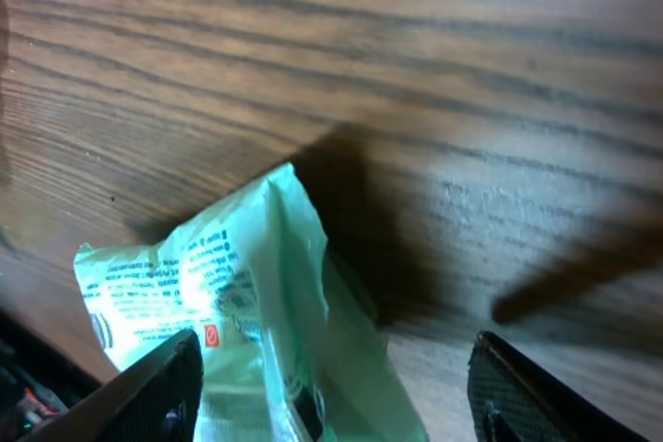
Which ways, and how much each, should the gripper shift so its fingertips land on the snack bag located at (x=236, y=280)? Use centimetres. Format: JSON Count left and down and forward as positive. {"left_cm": 1.9, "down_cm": -1.8, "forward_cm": 0.2}
